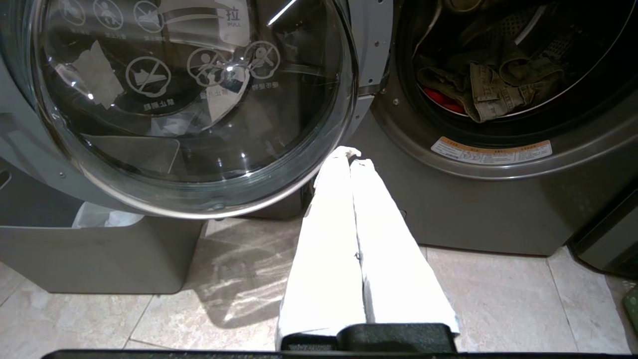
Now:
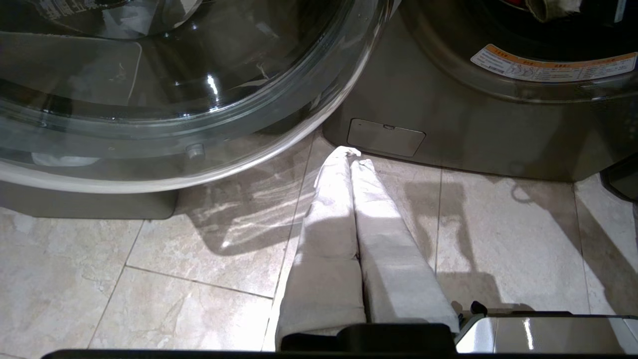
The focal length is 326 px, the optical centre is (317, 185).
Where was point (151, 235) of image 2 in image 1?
[158, 309]
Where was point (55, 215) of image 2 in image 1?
[71, 290]
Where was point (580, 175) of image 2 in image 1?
[549, 249]
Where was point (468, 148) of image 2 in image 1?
[445, 225]
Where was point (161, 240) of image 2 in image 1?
[167, 314]
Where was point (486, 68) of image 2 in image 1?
[444, 154]
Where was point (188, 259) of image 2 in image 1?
[191, 332]
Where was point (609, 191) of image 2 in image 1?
[581, 265]
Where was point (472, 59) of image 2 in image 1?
[432, 148]
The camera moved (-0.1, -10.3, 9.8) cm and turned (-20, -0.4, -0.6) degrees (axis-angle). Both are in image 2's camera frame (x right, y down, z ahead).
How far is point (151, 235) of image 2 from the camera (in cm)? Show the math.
Match in image 1: (158, 309)
Lens distortion: small
Corrected for the turn = (158, 309) rotated by (20, 0.4, 0.6) degrees = (170, 188)
Parallax in y = 188 - 235 = -47 px
Pixels from centre = 188 - 185 = 3 px
Depth = (focal length * move down - pixels from centre * move ahead) / parallax = (326 * (-10.3) - 3 * 9.8) / (-47) = (-3357.8 - 29.4) / (-47) = -3387.2 / (-47) = 72.1 cm
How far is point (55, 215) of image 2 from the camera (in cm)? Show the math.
Match in image 1: (71, 290)
Lens distortion: small
Corrected for the turn = (71, 290) rotated by (20, 0.4, 0.6) degrees = (85, 170)
Parallax in y = 170 - 215 = -45 px
Pixels from centre = 170 - 185 = -15 px
Depth = (focal length * move down - pixels from centre * move ahead) / parallax = (326 * (-10.3) - (-15) * 9.8) / (-45) = (-3357.8 - (-147)) / (-45) = -3210.8 / (-45) = 71.4 cm
